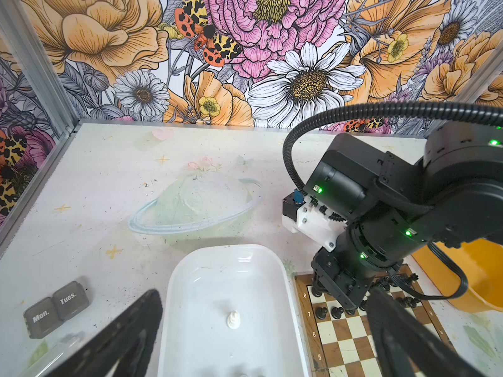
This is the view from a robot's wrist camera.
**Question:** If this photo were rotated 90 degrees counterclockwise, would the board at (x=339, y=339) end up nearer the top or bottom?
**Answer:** top

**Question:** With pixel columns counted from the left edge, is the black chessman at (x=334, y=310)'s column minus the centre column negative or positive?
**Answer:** positive

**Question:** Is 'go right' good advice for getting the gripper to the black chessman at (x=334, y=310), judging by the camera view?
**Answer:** yes

